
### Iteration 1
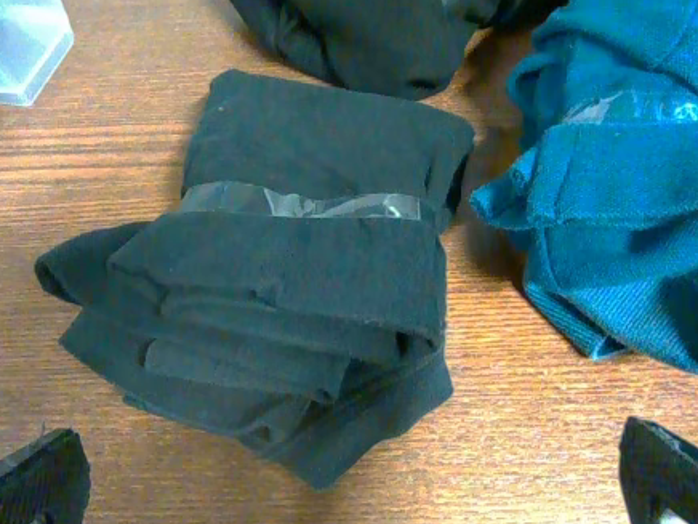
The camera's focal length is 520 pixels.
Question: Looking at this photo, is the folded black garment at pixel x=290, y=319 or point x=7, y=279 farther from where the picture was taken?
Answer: point x=7, y=279

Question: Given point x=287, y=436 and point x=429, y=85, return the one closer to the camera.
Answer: point x=287, y=436

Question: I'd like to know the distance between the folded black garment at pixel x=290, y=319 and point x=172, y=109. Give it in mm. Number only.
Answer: 161

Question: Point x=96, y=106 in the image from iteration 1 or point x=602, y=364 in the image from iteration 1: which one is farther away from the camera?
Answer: point x=96, y=106 in the image from iteration 1


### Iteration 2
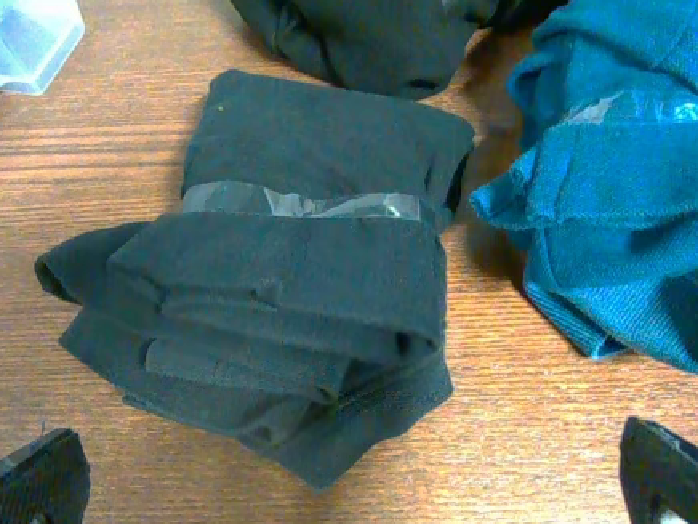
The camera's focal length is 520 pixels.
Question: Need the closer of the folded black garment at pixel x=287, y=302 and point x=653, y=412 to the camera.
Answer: folded black garment at pixel x=287, y=302

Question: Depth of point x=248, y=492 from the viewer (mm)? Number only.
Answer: 173

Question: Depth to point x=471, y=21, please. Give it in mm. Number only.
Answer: 250


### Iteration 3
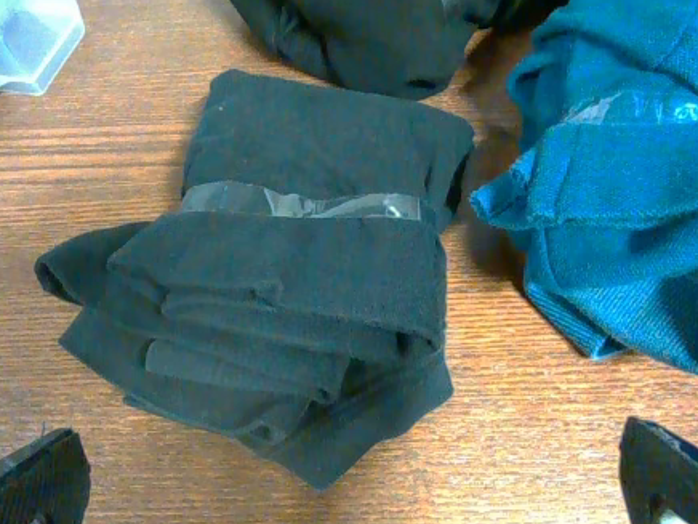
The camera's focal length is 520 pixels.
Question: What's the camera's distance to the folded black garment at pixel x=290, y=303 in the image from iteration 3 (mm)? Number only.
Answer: 158

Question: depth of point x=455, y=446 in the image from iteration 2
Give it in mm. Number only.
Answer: 180

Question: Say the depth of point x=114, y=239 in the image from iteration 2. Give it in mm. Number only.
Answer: 177

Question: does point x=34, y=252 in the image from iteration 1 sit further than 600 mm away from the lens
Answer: no

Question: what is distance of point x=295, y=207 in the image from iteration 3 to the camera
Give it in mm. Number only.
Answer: 190

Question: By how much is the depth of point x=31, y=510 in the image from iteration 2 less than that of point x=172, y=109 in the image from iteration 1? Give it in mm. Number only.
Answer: 190

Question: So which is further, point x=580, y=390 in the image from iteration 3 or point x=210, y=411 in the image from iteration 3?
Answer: point x=580, y=390 in the image from iteration 3

